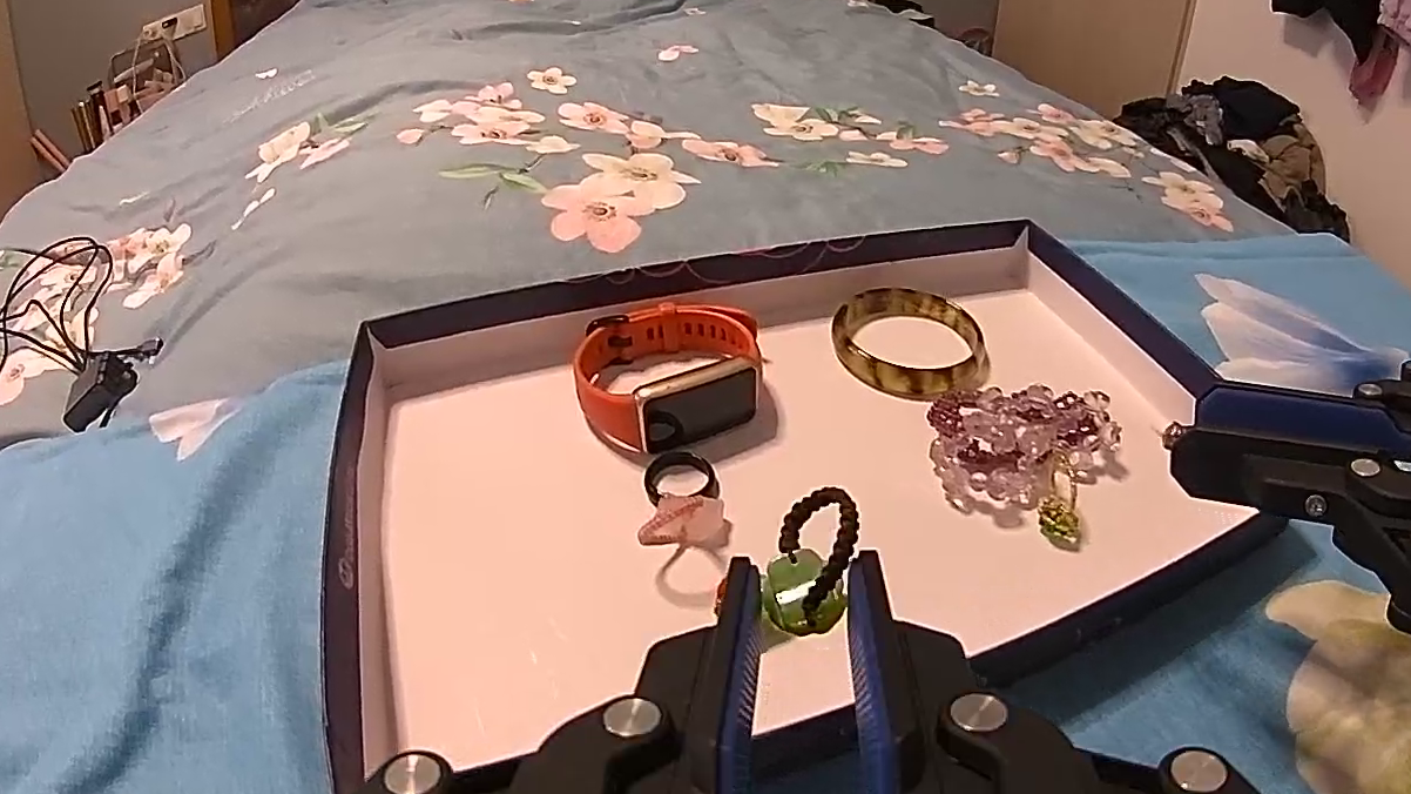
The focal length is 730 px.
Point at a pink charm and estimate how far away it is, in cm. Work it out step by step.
Position in the image: (683, 517)
Endpoints: (648, 520), (726, 520)
Span in pixels = 726 − 648 = 78 px
Actual span ≈ 2.3 cm
Distance from the camera = focal length × actual span ÷ span in pixels = 730 × 2.3 ÷ 78 = 21.5 cm
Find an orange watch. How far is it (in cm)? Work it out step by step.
Position in the image: (689, 405)
Endpoints: (577, 396), (759, 355)
Span in pixels = √((759 − 577)² + (396 − 355)²) = 187 px
Actual span ≈ 6.2 cm
Distance from the camera = focal length × actual span ÷ span in pixels = 730 × 6.2 ÷ 187 = 24.2 cm
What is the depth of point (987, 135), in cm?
80.4
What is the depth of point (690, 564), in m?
0.202
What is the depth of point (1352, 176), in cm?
126.3
